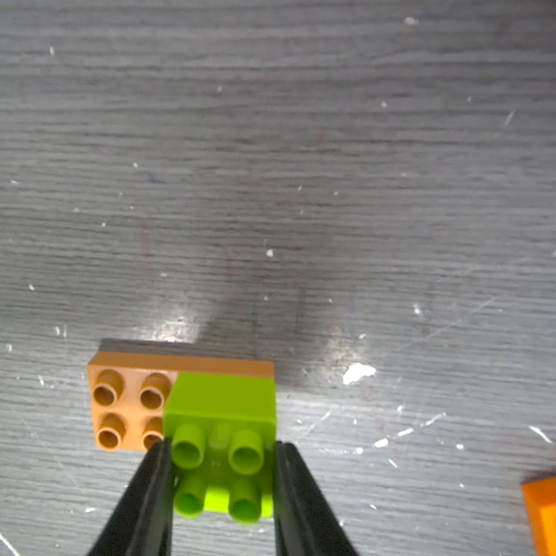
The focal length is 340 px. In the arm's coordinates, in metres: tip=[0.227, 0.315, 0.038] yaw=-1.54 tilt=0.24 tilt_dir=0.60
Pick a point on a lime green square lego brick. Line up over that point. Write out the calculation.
Lime green square lego brick: at (219, 405)
Going straight down, the gripper lands at: (237, 457)
Offset right in the picture: about -0.006 m
Offset up in the picture: about 0.012 m
Picture right, in the arm's axes = (cos(yaw), sin(yaw)) = (cos(-1.54), sin(-1.54)) = (0.031, -1.000)
Picture up, in the arm's axes = (-sin(yaw), cos(yaw)) = (1.000, 0.031)
Move = offset right * picture right + offset up * picture up = -0.006 * (0.031, -1.000) + 0.012 * (1.000, 0.031) = (0.012, 0.006) m
New position = tip + move = (0.227, 0.315) + (0.012, 0.006) = (0.239, 0.321) m
Distance to move = sqrt(0.012^2 + 0.006^2) = 0.013 m
Lined up to begin with (within 0.02 m)? 0.013 < 0.02, so yes
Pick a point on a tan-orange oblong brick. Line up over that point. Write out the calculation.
Tan-orange oblong brick: at (125, 400)
Going straight down, the gripper lands at: (237, 457)
Offset right in the picture: about -0.040 m
Offset up in the picture: about 0.003 m
Picture right, in the arm's axes = (cos(yaw), sin(yaw)) = (cos(-1.54), sin(-1.54)) = (0.031, -1.000)
Picture up, in the arm's axes = (-sin(yaw), cos(yaw)) = (1.000, 0.031)
Move = offset right * picture right + offset up * picture up = -0.040 * (0.031, -1.000) + 0.003 * (1.000, 0.031) = (0.002, 0.040) m
New position = tip + move = (0.227, 0.315) + (0.002, 0.040) = (0.229, 0.355) m
Distance to move = sqrt(0.002^2 + 0.040^2) = 0.040 m
Lined up to begin with (within 0.02 m)? 0.040 >= 0.02, so no
